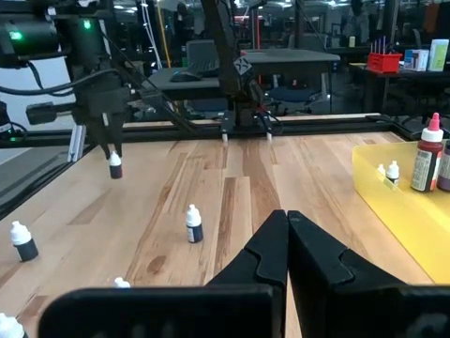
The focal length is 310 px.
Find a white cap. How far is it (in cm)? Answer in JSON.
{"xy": [21, 234], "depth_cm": 32.5}
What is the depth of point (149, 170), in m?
0.55
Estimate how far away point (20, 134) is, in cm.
70.3
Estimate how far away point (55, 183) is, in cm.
51.4
